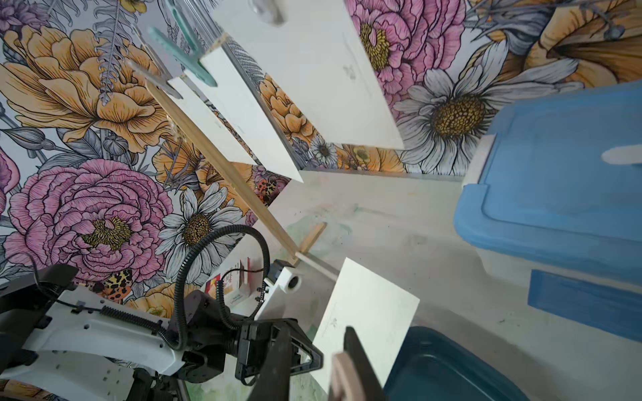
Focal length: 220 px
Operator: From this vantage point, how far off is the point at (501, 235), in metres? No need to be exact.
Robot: approximately 0.23 m
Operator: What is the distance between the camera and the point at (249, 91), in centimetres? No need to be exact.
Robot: approximately 20 cm
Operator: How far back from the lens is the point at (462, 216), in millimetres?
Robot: approximately 262 mm
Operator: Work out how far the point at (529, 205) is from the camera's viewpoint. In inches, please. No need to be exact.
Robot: approximately 9 in
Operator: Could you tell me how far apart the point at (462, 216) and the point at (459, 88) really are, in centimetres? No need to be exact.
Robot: approximately 29 cm
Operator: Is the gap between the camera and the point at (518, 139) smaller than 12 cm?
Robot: no
